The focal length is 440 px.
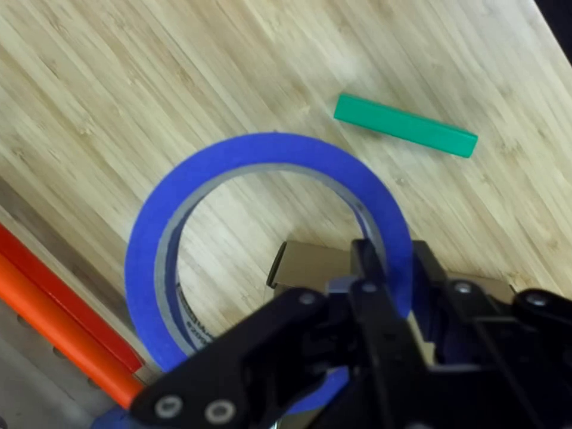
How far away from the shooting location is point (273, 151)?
5.90 inches

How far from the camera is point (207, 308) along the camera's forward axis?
14.63 inches

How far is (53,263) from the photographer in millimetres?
375

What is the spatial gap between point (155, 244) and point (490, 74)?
0.239m

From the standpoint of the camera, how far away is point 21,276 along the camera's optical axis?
315 mm

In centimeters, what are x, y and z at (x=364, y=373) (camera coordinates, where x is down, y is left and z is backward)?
(3.4, -1.7, -9.2)

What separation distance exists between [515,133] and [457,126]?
1.54 inches

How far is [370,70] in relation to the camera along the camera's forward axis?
11.26 inches

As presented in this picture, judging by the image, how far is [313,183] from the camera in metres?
0.319

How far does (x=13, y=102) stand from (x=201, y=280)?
0.188 meters

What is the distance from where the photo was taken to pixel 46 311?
314mm

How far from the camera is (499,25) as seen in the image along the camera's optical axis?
0.872 ft

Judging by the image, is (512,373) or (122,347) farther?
(122,347)

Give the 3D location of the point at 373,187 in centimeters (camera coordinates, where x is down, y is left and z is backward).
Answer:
(-0.9, -3.1, -15.3)

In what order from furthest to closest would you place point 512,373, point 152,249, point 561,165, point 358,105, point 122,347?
point 122,347
point 561,165
point 358,105
point 152,249
point 512,373

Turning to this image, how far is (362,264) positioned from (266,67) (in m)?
0.191

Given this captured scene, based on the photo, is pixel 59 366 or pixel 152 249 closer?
pixel 152 249

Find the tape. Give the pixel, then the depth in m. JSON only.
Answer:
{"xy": [272, 149], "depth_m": 0.150}
